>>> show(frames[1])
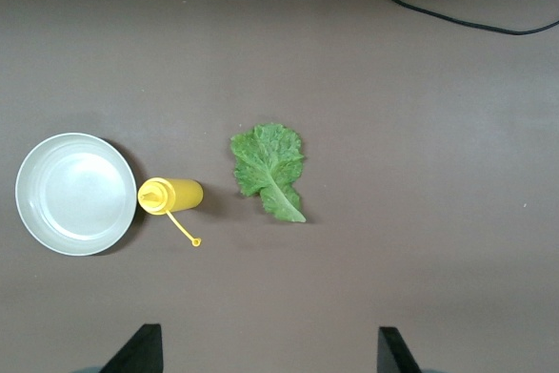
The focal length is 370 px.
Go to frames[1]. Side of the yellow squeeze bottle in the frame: left.
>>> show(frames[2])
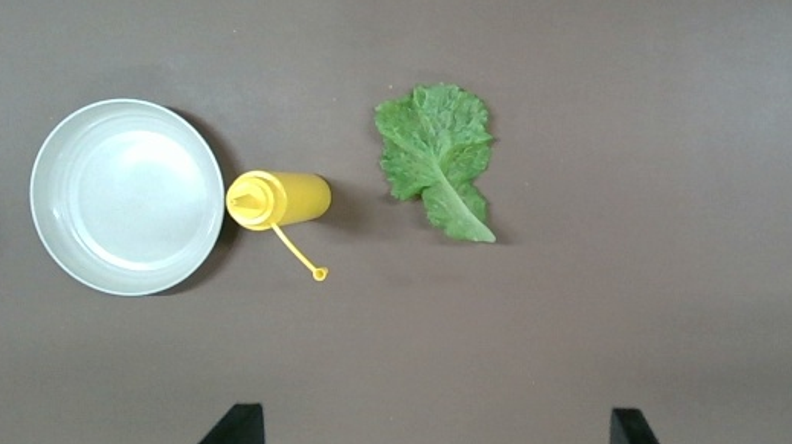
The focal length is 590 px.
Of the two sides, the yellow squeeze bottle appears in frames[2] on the left.
